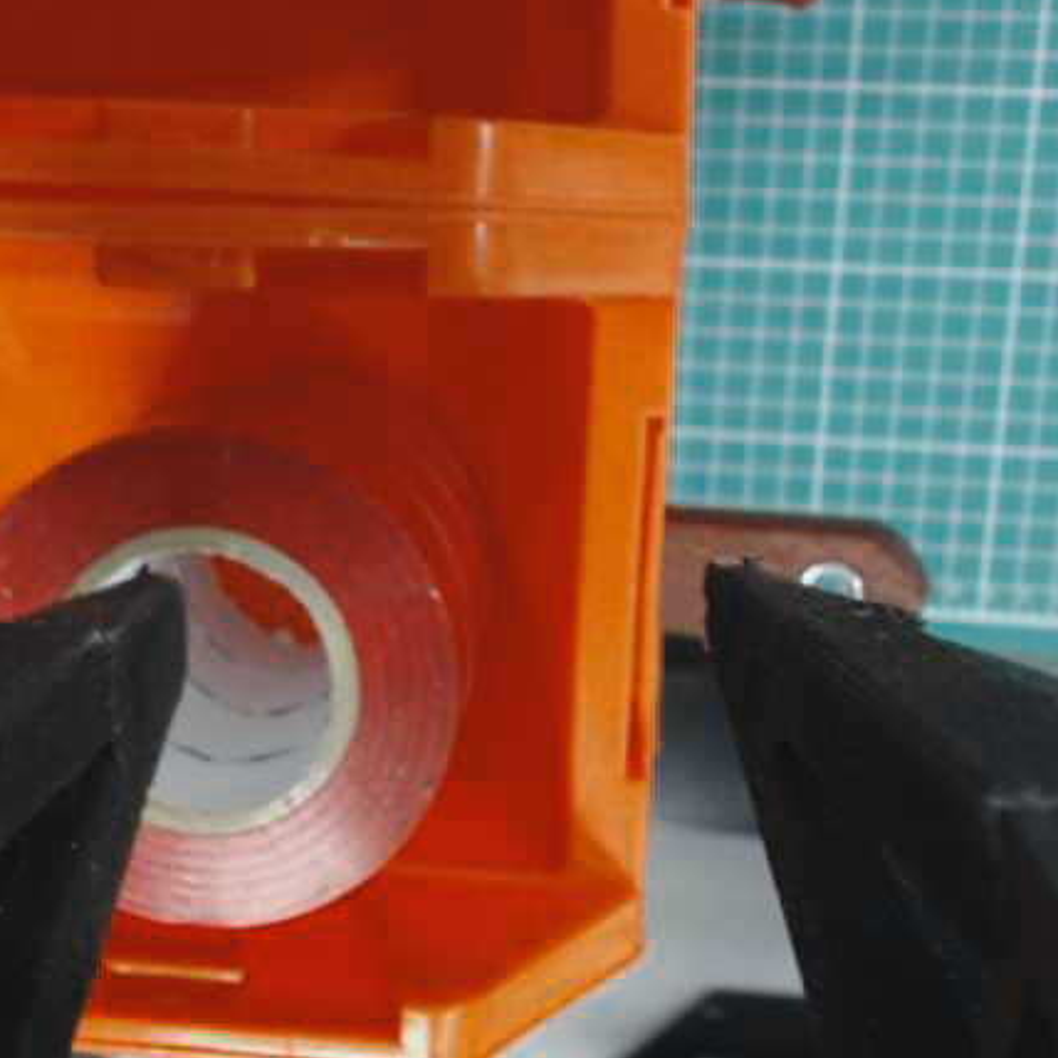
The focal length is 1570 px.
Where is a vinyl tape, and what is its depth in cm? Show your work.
Position in the image: (300, 772)
Edge pixels: (97, 447), (366, 879)
Size in the image = √((366 - 97)² + (879 - 447)²) = 509 px
Physical size ≈ 6.0 cm
Distance from the camera = focal length × physical size / size in the image = 1570 × 6.0 / 509 = 18.5 cm
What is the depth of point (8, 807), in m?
0.119
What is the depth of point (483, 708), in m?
0.235
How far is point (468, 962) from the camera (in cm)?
20.6
